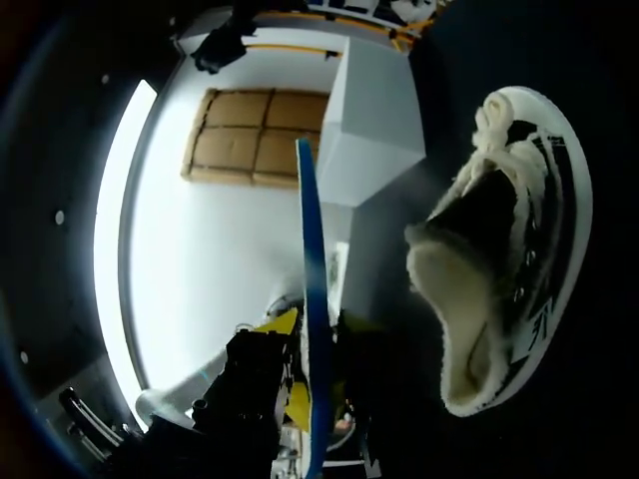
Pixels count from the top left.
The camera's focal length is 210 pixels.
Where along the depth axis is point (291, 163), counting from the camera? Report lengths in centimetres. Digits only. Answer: 134.7
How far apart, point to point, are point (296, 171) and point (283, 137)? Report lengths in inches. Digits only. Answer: 10.8
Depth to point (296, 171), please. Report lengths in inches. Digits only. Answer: 53.1
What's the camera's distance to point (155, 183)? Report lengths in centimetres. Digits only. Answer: 136.2
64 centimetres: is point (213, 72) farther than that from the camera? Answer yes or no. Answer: yes
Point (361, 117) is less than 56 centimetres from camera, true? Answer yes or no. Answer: yes
